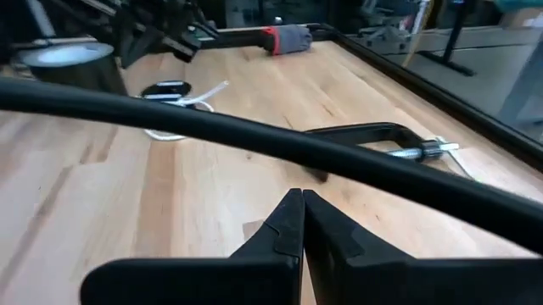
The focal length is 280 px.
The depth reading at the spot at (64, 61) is 0.380 m.
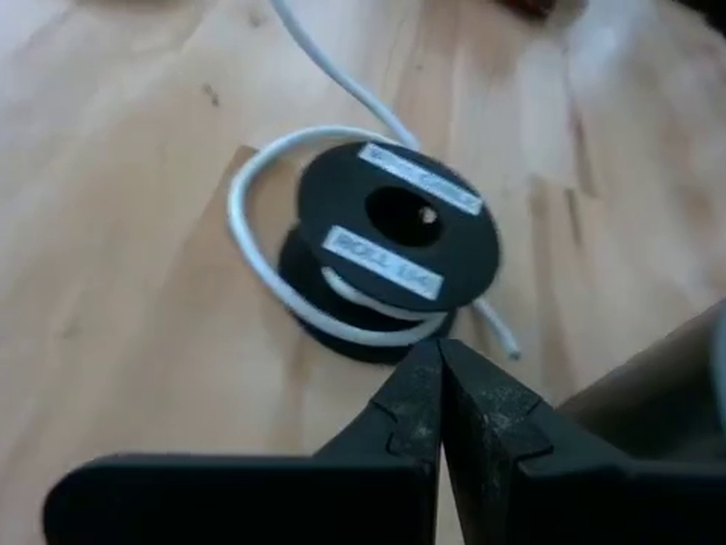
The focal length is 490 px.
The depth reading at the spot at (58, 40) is 0.212 m.
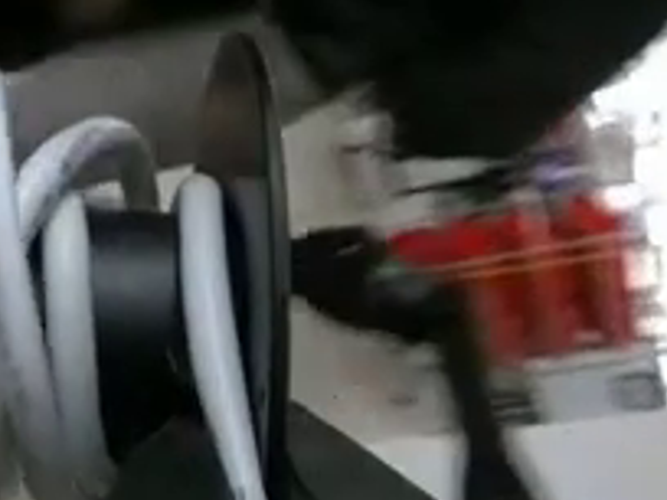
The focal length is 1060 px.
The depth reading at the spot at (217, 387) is 0.098 m.
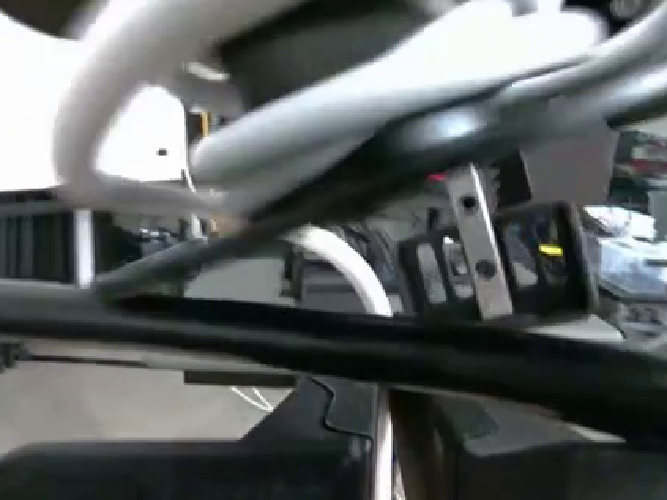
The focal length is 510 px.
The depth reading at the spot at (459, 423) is 0.062 m.
